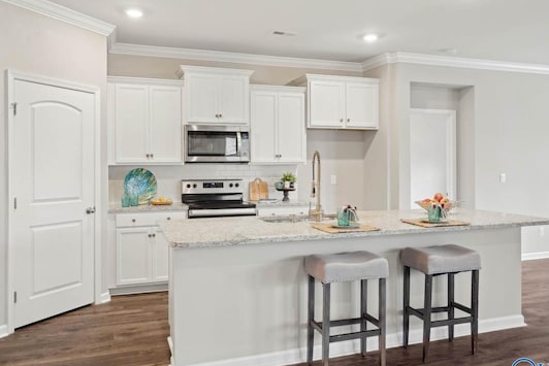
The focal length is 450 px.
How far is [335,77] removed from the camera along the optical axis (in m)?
5.36

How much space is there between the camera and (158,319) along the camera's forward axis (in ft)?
12.6

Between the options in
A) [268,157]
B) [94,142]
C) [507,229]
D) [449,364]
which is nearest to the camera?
[449,364]

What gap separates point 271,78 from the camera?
5.52m

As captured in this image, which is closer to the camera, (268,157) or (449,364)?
(449,364)

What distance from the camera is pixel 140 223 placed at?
4529 millimetres

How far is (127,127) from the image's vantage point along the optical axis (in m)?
4.63

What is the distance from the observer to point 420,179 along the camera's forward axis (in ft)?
19.3

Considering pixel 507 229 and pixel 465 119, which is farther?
pixel 465 119

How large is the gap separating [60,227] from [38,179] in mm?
456

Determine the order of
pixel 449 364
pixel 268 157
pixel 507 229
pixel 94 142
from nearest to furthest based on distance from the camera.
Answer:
pixel 449 364 < pixel 507 229 < pixel 94 142 < pixel 268 157

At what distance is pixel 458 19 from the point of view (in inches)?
159

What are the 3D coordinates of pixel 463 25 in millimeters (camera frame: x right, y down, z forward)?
(1807, -1507, 4210)

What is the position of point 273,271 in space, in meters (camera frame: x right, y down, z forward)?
(0.00, 0.58, 2.93)

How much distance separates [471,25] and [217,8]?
2403 millimetres

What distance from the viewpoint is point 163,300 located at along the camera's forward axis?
4376mm

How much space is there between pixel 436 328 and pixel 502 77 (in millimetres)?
3916

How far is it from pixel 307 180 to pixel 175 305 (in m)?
3.21

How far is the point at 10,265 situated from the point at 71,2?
2.15 m

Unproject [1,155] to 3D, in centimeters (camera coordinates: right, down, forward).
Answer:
(-207, -21, 342)

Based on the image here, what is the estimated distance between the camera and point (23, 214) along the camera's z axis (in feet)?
11.8

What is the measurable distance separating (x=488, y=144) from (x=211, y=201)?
144 inches

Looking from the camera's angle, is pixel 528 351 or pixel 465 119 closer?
pixel 528 351
